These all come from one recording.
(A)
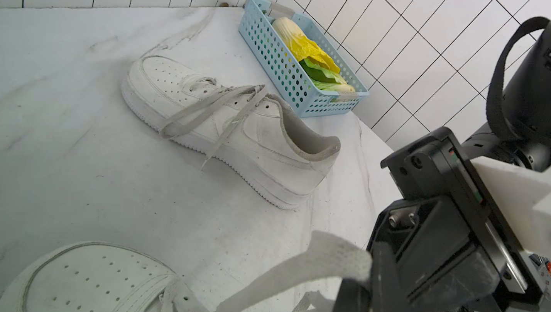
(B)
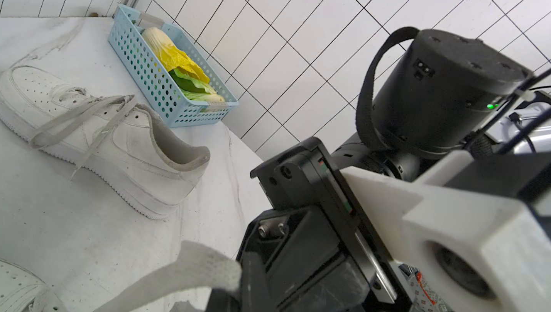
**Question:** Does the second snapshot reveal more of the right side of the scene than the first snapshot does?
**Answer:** Yes.

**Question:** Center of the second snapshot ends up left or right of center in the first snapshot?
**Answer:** Right.

